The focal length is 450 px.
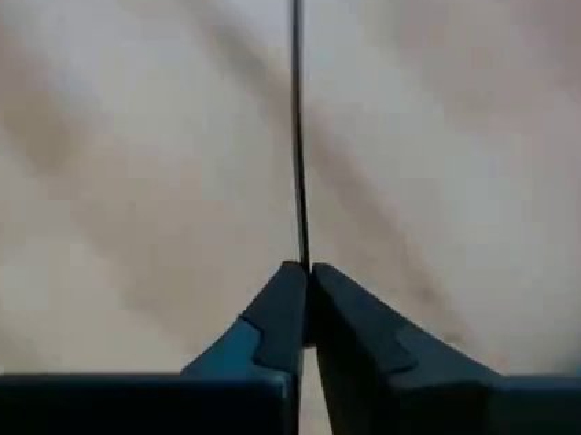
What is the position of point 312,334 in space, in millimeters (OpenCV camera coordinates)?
(4, 25, 95)

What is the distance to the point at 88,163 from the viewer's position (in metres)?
0.165

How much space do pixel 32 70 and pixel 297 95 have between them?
9.8 cm

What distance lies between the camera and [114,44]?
15.6cm

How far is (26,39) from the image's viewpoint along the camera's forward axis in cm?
15.5

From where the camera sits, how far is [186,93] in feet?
0.527

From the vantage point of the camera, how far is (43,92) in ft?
0.523

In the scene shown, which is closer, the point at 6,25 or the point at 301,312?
the point at 301,312

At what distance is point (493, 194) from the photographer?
17.2cm

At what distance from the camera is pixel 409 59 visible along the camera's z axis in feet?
0.526

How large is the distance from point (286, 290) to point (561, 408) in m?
0.055

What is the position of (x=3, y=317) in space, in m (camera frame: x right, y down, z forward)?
(-0.118, 0.041, 0.178)

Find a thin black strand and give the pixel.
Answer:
(297, 122)

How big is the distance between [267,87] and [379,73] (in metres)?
0.041

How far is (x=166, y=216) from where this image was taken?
0.170m

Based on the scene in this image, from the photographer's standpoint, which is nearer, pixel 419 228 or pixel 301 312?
pixel 301 312

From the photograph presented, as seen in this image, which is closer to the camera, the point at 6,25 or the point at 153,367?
the point at 6,25

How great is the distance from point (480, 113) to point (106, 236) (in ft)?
0.488
